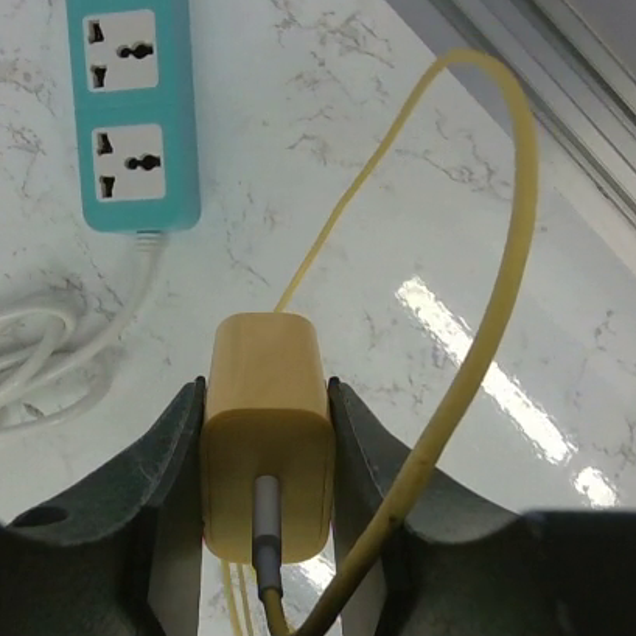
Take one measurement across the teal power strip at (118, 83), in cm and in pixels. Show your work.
Real size ≈ 5.4 cm
Edge pixels: (73, 86), (191, 80)
Size in pixels = √((191 − 73)² + (86 − 80)²) = 118 px
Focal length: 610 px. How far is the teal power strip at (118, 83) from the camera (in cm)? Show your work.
Depth = focal length × real size ÷ size in pixels = 610 × 5.4 ÷ 118 = 27.9 cm
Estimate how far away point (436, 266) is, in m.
0.297
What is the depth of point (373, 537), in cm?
7.6
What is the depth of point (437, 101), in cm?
28.7
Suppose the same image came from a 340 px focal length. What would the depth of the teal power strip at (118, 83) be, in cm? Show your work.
Depth = focal length × real size ÷ size in pixels = 340 × 5.4 ÷ 118 = 15.6 cm
